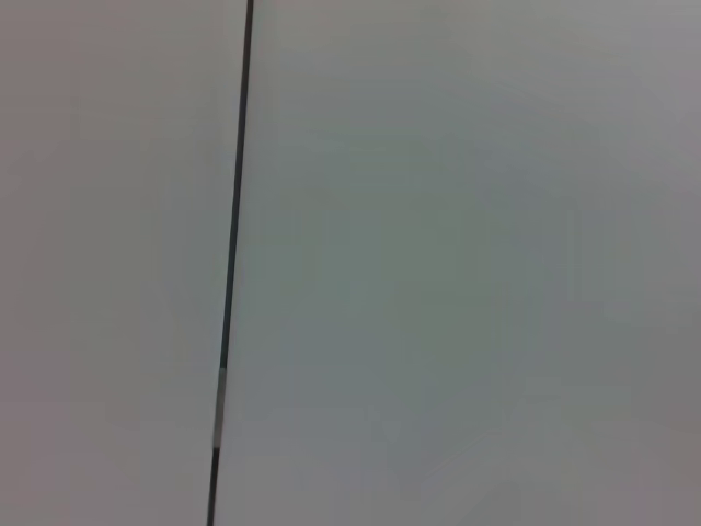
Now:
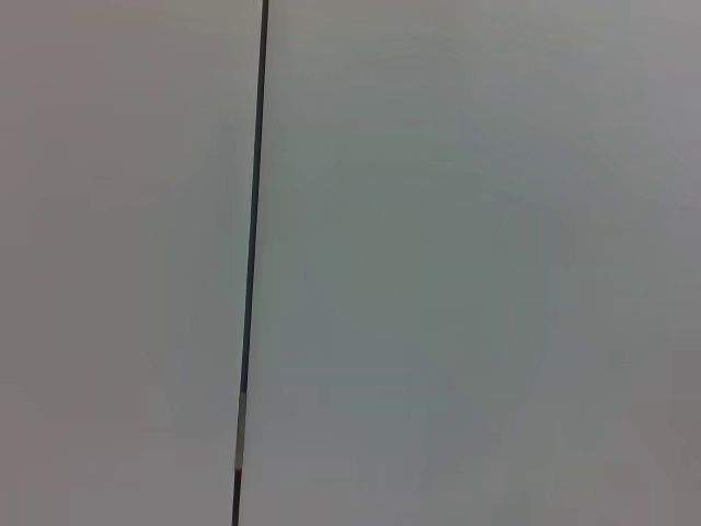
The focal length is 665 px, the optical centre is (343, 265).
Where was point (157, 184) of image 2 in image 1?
[132, 147]
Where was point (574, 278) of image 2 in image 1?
[567, 260]
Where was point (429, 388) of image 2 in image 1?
[414, 369]
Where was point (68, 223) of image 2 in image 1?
[36, 185]
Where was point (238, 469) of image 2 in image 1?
[216, 447]
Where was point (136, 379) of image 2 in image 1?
[106, 352]
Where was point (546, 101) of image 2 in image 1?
[544, 73]
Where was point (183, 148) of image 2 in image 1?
[161, 110]
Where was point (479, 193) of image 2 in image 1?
[471, 168]
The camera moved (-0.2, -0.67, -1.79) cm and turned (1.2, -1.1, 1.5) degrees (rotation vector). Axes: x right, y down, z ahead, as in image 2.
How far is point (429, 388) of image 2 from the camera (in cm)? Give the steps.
Match in image 1: (414, 369)
Lens distortion: small
Corrected for the turn = (414, 369) rotated by (-1.2, 1.1, -1.5) degrees = (430, 381)
Disparity in y = 381 − 388 = -7 px, too small to triangulate
Depth ≈ 40.9 cm
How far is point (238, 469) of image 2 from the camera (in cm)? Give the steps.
Match in image 1: (216, 447)
Lens distortion: small
Corrected for the turn = (216, 447) rotated by (-1.2, 1.1, -1.5) degrees = (233, 465)
Disparity in x = 233 − 238 = -5 px, too small to triangulate
Depth ≈ 39.4 cm
